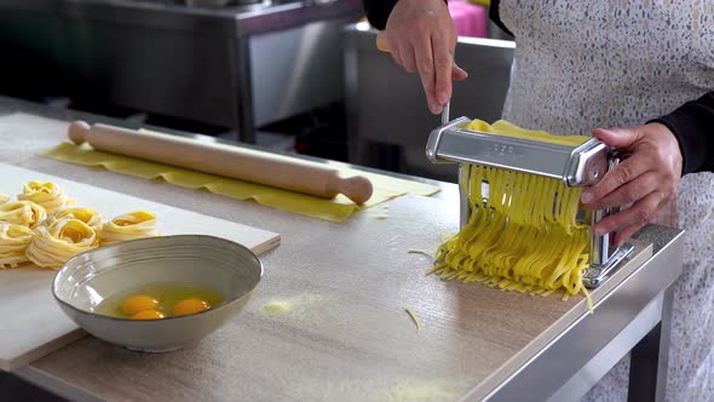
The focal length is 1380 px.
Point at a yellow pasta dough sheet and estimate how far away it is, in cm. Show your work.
Location: (241, 187)
Edges: (41, 154), (437, 190)
Apparent size = √((437 − 41)² + (190 − 154)²) = 398 px
Real size ≈ 47.8 cm
Distance = focal length × real size ÷ apparent size = 1380 × 47.8 ÷ 398 = 165.7 cm
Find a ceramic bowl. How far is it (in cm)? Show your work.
Location: (154, 269)
Edges: (55, 298), (260, 274)
Apparent size = √((260 − 55)² + (298 − 274)²) = 206 px
Real size ≈ 19.3 cm
Distance = focal length × real size ÷ apparent size = 1380 × 19.3 ÷ 206 = 129.3 cm
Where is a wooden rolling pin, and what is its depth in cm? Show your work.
Location: (223, 160)
Edges: (68, 131), (370, 191)
Apparent size = √((370 − 68)² + (191 − 131)²) = 308 px
Real size ≈ 37.5 cm
Distance = focal length × real size ÷ apparent size = 1380 × 37.5 ÷ 308 = 168.0 cm
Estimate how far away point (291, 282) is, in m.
1.371
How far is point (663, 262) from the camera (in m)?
1.420
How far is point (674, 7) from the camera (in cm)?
149.7
